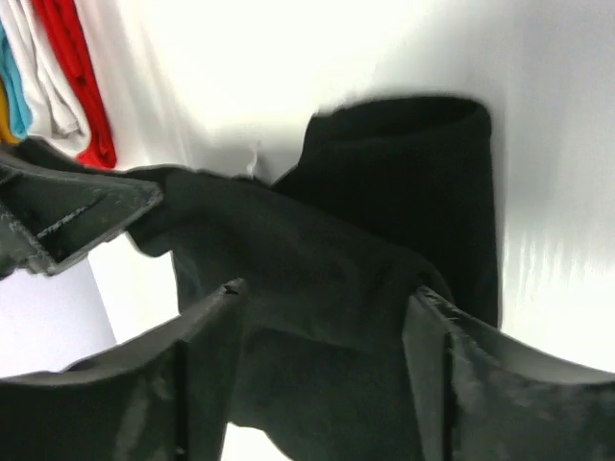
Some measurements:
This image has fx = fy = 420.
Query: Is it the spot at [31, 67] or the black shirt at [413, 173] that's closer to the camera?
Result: the black shirt at [413, 173]
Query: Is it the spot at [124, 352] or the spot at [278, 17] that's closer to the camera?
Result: the spot at [124, 352]
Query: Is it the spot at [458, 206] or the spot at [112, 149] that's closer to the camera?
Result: the spot at [458, 206]
